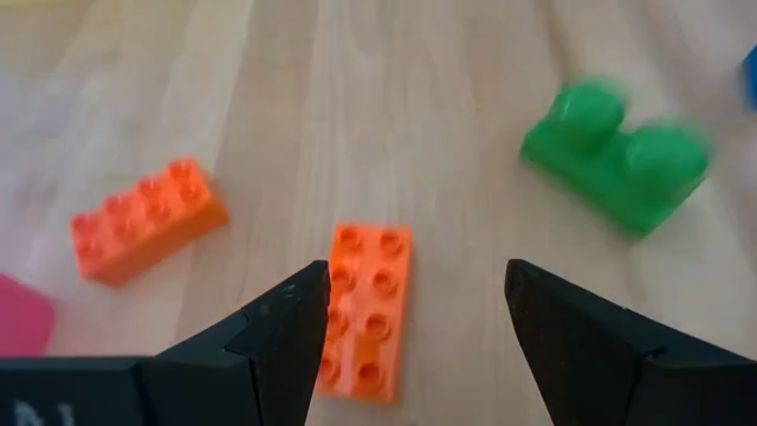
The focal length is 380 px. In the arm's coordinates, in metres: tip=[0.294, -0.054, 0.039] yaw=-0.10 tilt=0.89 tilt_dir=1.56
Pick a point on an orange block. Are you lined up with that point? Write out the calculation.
Orange block: pixel (369, 310)
Spot straight below the gripper: (421, 329)
Gap right in the picture ≈ -0.017 m
Gap up in the picture ≈ 0.002 m
Picture right, in the arm's axes = (cos(yaw), sin(yaw)) = (cos(-0.10), sin(-0.10)) = (0.995, -0.100)
Picture up, in the arm's axes = (-sin(yaw), cos(yaw)) = (0.100, 0.995)
Move = gap right × picture right + gap up × picture up = -0.017 × (0.995, -0.100) + 0.002 × (0.100, 0.995) = (-0.017, 0.004) m
Target = tip + move = (0.294, -0.054) + (-0.017, 0.004) = (0.277, -0.050) m
Distance to move = √((-0.017)² + 0.004²) = 0.017 m
Lined up (within 0.02 m)? 0.017 < 0.02, so yes
